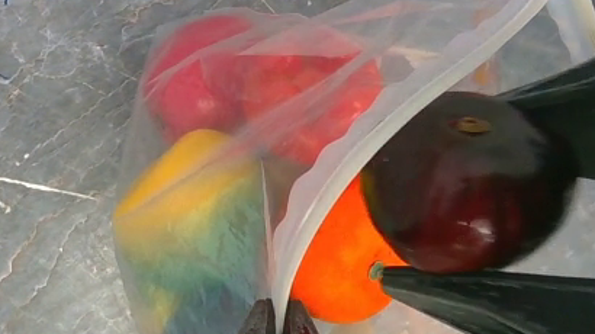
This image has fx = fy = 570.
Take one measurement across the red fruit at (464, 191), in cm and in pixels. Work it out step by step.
Real span ~ 4.4 cm
Opposite edges: (400, 256), (532, 124)
Span in pixels = sqrt((532 - 400)**2 + (256 - 124)**2) = 187 px
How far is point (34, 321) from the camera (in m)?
0.355
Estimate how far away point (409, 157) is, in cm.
12.9
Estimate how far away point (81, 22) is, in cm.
33.2
